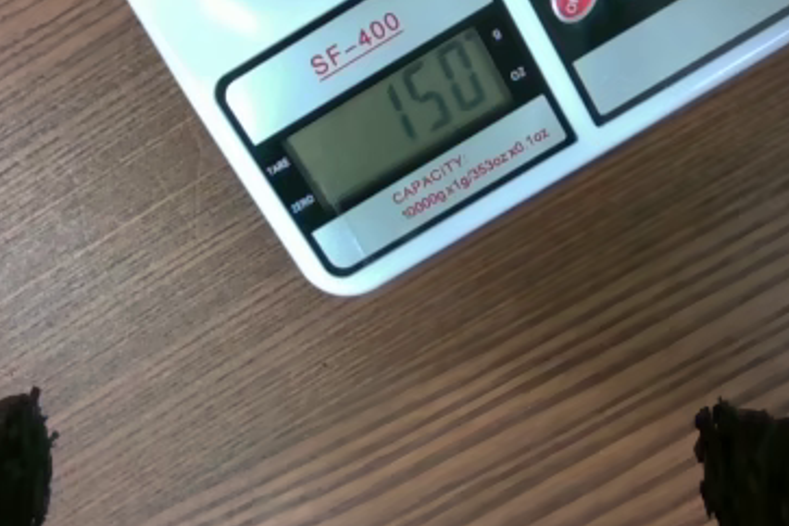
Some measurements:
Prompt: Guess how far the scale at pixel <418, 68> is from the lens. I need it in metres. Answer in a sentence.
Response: The camera sees the scale at pixel <418, 68> at a depth of 0.163 m.

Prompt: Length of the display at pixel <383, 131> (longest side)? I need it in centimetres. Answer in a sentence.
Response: Based on the photo, the length of the display at pixel <383, 131> is estimated at 5.0 cm.

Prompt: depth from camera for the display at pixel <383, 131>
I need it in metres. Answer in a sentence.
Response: The camera sees the display at pixel <383, 131> at a depth of 0.165 m.

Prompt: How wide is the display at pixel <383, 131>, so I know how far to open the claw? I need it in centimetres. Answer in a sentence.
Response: The breadth of the display at pixel <383, 131> is about 2.0 cm.

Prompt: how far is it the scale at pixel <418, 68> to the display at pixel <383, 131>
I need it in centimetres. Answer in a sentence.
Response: The 3D distance between the scale at pixel <418, 68> and the display at pixel <383, 131> comes to 1.7 cm.

